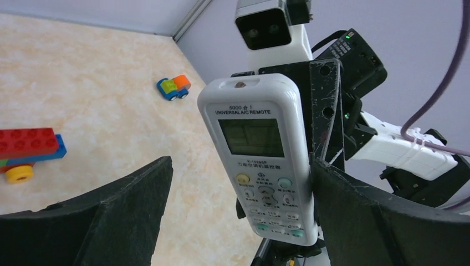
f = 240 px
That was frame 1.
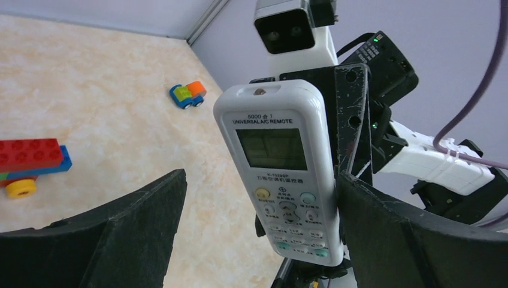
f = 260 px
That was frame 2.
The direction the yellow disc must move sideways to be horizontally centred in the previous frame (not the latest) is right.
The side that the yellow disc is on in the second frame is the left.
